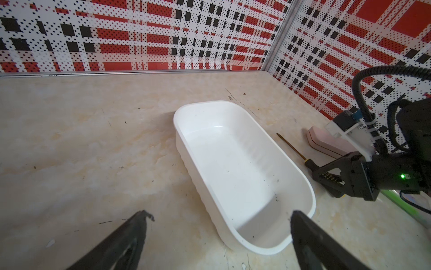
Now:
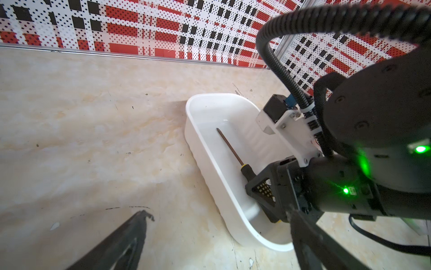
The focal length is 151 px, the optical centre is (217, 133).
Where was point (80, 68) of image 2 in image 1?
[76, 89]
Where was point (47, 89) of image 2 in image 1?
[45, 112]
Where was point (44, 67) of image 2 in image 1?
[42, 92]
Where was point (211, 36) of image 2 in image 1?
[202, 45]
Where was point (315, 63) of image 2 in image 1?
[308, 60]
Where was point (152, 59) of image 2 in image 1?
[145, 74]
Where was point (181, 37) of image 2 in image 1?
[173, 49]
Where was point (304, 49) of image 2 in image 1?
[296, 48]
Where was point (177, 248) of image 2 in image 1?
[168, 258]
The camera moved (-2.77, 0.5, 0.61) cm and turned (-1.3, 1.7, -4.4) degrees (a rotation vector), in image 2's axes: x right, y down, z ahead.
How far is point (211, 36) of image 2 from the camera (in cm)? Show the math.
Same point in image 1: (202, 45)
Lens distortion: small, but non-square pixels can throw off triangulation
Depth ≈ 52.6 cm
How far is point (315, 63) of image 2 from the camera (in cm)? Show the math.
Same point in image 1: (308, 60)
Lens distortion: small, but non-square pixels can throw off triangulation
Depth ≈ 66.8 cm
